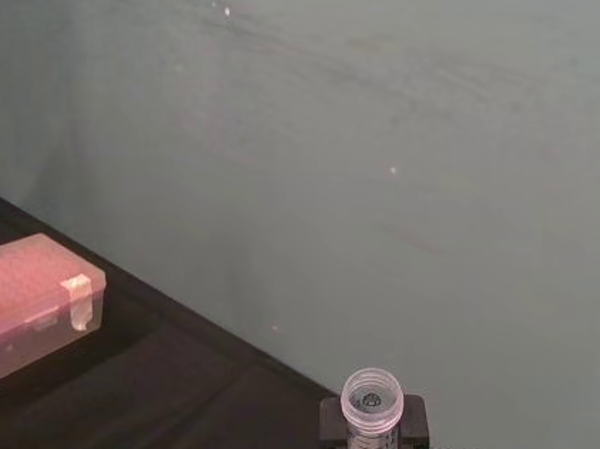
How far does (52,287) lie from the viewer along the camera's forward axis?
0.432 meters

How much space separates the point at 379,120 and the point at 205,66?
29.9cm

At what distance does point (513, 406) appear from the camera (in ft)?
2.576

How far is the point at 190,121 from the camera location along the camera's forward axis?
3.043 ft

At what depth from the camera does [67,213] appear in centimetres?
119.1

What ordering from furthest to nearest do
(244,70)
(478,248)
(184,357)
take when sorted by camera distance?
(244,70)
(478,248)
(184,357)

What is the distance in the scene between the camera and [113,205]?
1.103m

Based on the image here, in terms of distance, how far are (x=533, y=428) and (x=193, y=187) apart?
0.657 m

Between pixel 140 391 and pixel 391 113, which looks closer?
pixel 140 391

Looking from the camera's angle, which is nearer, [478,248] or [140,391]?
[140,391]

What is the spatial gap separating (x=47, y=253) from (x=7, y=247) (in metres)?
0.030

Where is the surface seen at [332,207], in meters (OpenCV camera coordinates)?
(0.050, -0.026, 0.838)

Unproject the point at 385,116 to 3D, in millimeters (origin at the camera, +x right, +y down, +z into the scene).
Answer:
(115, -145, 745)

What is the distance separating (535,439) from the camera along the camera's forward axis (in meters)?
0.786

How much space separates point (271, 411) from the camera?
43.4cm

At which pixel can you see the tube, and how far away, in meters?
(371, 422), 0.141 meters

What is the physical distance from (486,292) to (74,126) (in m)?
0.804

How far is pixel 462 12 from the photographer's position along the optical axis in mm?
651
